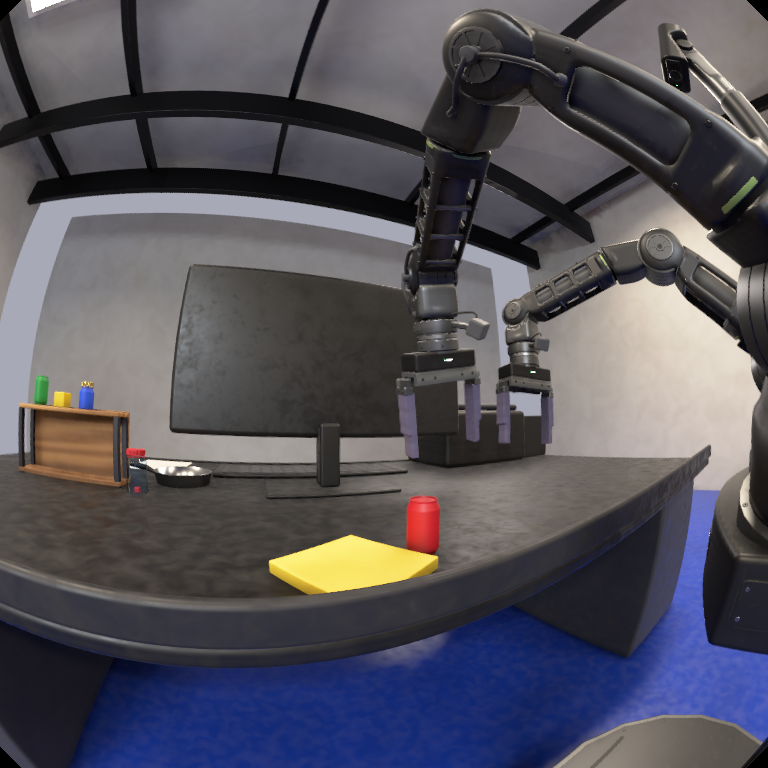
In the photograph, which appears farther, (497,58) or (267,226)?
(267,226)

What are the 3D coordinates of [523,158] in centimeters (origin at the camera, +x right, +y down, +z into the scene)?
(188.5, -304.8, 325.9)

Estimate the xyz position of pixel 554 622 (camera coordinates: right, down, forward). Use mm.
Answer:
(799, 1118, 1045)

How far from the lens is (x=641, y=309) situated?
134.35 inches

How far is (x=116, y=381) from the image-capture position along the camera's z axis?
12.130 feet

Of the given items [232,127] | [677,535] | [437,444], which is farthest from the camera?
[232,127]

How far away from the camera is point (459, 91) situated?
0.18 meters

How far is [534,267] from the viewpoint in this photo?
17.181 feet

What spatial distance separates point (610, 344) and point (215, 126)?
6184 millimetres

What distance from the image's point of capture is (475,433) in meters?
0.51

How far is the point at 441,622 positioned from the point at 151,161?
16.384 feet

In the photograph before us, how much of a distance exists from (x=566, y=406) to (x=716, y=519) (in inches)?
209.10

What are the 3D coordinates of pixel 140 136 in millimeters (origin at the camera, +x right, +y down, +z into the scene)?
(-2872, -2919, 2133)

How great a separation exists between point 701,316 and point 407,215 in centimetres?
433.3

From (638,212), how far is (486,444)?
466.0 cm

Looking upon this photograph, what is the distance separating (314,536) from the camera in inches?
22.45

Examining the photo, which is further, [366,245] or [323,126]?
[366,245]

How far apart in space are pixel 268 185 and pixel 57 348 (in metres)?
4.36

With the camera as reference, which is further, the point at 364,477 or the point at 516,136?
the point at 516,136

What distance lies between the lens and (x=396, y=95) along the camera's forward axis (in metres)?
2.47

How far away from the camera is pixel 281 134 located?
8.912ft

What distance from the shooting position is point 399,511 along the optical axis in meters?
0.78

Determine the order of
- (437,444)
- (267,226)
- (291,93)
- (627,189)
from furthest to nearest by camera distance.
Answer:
1. (267,226)
2. (627,189)
3. (291,93)
4. (437,444)
